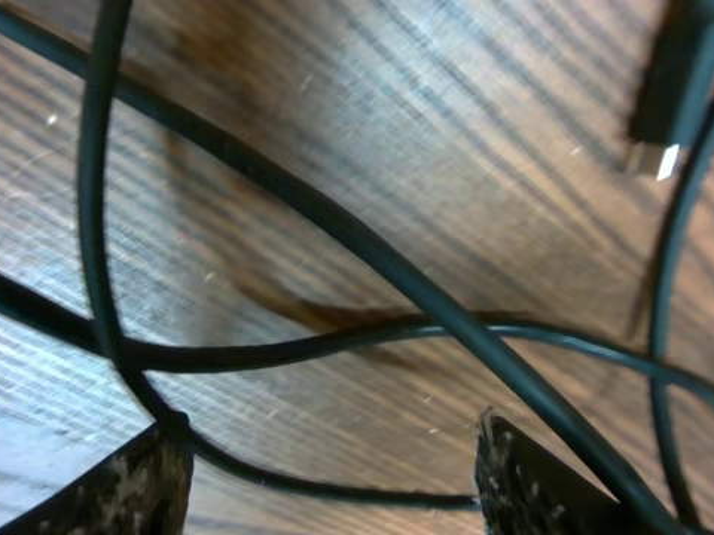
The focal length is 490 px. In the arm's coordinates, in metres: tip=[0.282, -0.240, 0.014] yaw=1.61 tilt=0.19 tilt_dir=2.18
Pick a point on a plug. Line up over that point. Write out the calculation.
Plug: pixel (667, 119)
Spot straight below the gripper: (320, 375)
Gap right in the picture ≈ 0.067 m
Gap up in the picture ≈ 0.060 m
Picture right, in the arm's axes = (cos(yaw), sin(yaw)) = (cos(1.61), sin(1.61)) = (-0.039, 0.999)
Picture up, in the arm's axes = (-sin(yaw), cos(yaw)) = (-0.999, -0.039)
Move = gap right × picture right + gap up × picture up = 0.067 × (-0.039, 0.999) + 0.060 × (-0.999, -0.039) = (-0.063, 0.065) m
New position = tip + move = (0.282, -0.240) + (-0.063, 0.065) = (0.219, -0.175) m
Length of the move = √((-0.063)² + 0.065²) = 0.091 m
Already lined up (within 0.02 m)? 0.091 ≥ 0.02, so no
